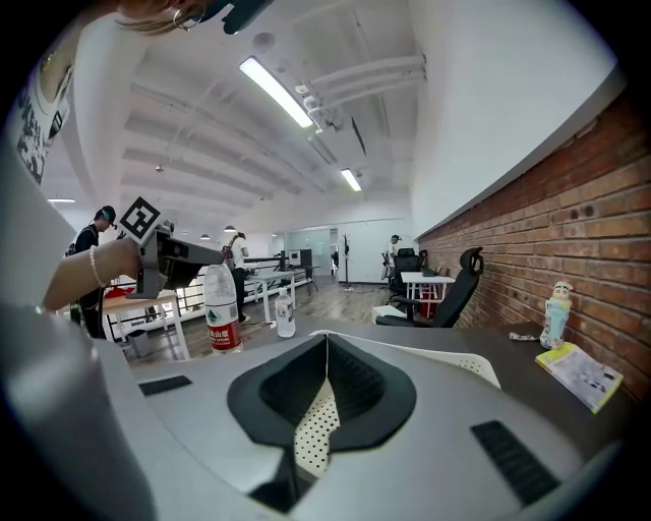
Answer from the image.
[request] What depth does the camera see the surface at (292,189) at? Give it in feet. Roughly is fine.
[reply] Maybe 17 feet.
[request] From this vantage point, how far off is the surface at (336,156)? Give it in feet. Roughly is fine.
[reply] Depth: 8 feet.
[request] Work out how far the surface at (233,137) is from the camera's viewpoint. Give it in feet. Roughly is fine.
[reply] That's 8 feet.
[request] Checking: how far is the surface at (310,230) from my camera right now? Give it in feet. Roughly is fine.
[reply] Its depth is about 18 feet.
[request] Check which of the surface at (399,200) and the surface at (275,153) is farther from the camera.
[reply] The more distant is the surface at (399,200).
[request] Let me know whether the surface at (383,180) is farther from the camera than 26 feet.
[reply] No.
